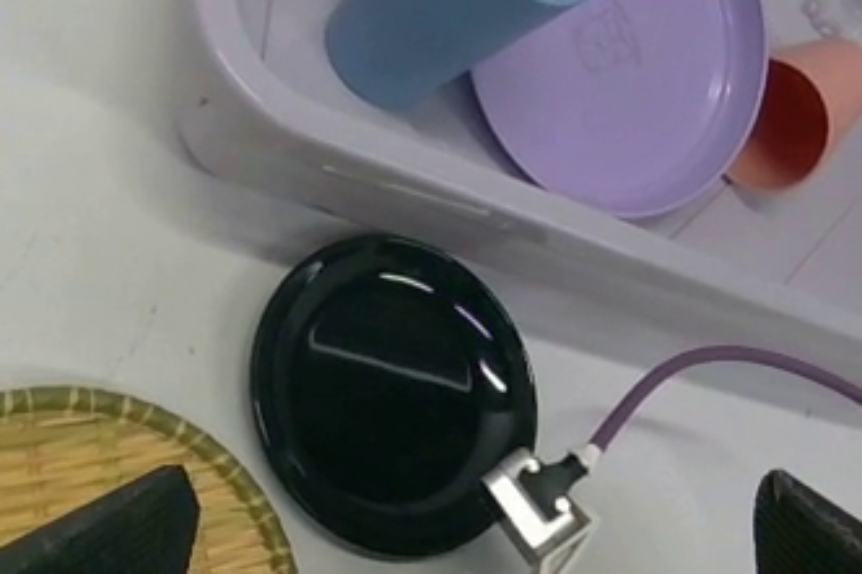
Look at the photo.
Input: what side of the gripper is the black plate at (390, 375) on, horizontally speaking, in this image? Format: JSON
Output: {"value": "left"}
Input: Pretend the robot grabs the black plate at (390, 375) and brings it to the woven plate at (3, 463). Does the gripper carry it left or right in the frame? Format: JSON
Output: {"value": "left"}
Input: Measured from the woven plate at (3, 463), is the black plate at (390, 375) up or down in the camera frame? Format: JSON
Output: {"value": "up"}
